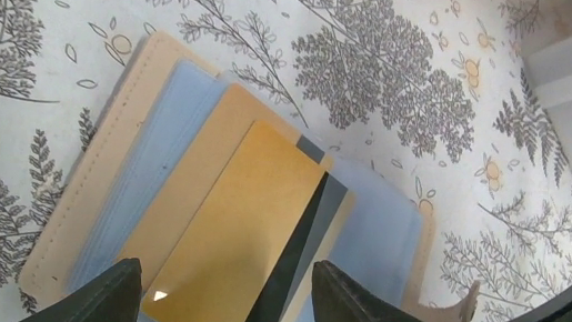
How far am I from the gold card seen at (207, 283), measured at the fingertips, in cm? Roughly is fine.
2

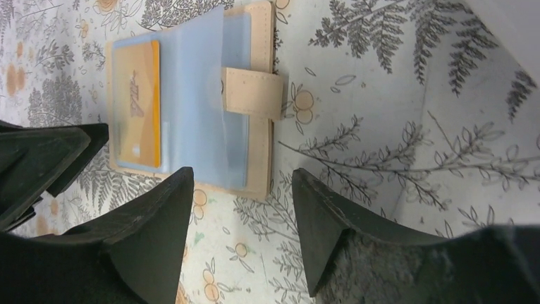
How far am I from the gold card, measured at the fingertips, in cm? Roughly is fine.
12

